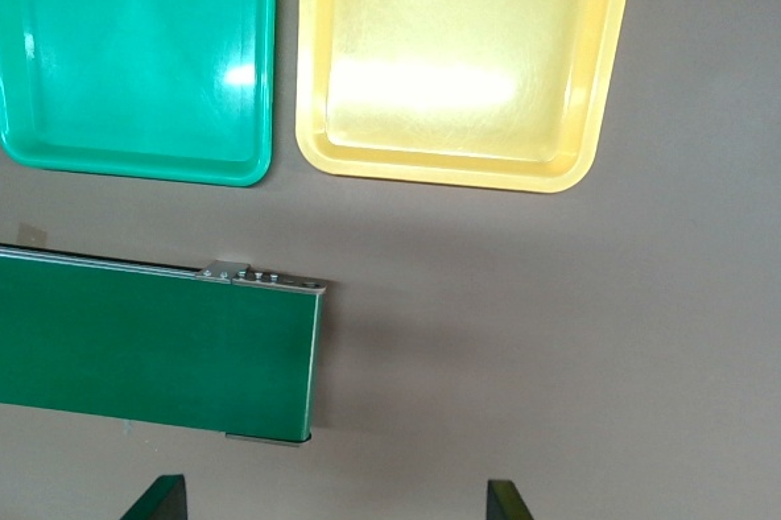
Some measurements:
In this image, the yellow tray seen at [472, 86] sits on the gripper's right.
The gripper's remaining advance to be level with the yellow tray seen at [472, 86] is thirty-two centimetres.
